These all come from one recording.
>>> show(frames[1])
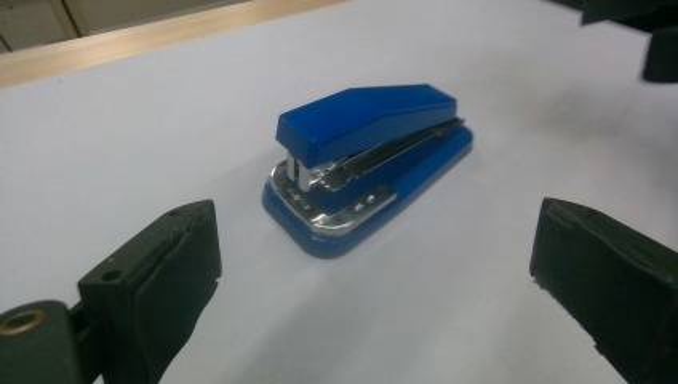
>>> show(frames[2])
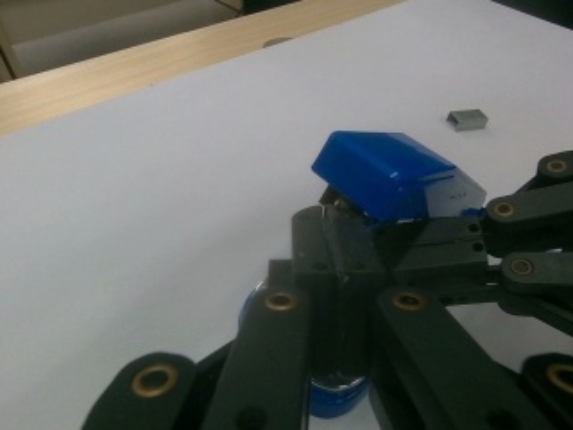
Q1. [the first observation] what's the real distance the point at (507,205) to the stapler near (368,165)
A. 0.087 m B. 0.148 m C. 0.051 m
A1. A

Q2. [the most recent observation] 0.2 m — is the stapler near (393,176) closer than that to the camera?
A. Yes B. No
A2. A

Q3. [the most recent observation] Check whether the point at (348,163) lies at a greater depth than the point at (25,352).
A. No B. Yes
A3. A

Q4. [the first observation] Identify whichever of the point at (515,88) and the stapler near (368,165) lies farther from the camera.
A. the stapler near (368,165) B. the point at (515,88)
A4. B

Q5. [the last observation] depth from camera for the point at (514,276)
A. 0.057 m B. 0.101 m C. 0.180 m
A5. B

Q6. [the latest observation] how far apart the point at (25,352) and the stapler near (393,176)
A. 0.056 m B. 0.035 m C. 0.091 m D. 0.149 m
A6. D

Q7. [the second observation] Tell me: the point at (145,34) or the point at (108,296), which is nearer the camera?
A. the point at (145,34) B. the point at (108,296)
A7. B

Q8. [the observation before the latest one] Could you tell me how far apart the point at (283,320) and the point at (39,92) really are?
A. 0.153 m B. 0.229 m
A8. B

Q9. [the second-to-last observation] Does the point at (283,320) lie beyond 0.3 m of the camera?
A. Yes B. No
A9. B

